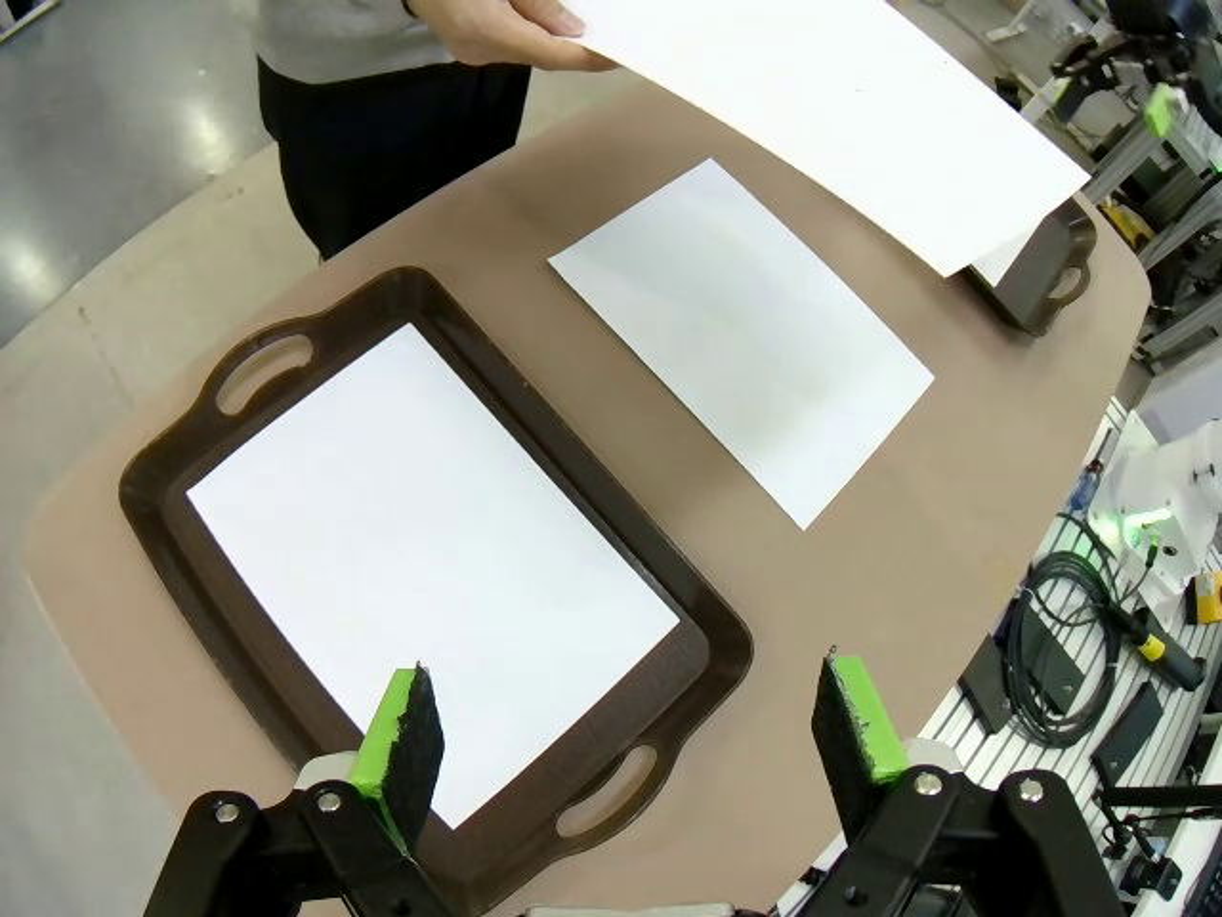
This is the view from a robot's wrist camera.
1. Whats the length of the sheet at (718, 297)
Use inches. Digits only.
11.6
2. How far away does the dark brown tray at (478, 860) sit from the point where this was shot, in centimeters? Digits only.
40.0
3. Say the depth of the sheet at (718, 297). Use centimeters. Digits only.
56.5
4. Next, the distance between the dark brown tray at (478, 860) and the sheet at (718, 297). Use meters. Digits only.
0.470
